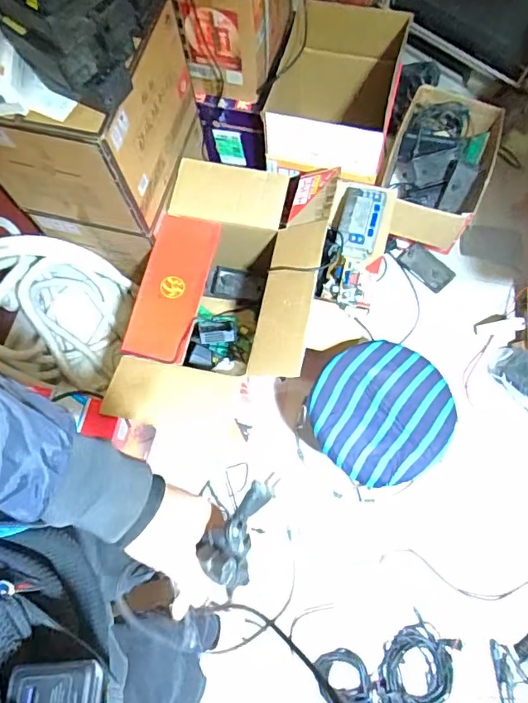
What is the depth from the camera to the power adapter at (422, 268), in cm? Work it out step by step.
Edges: (403, 250), (447, 285)
Physical size across the line of sight ≈ 16.3 cm
Size in pixels = √((447 - 403)² + (285 - 250)²) = 56 px
Focal length ≈ 500 px
Distance = focal length · physical size / size in pixels = 500 · 16.3 / 56 = 145.5 cm
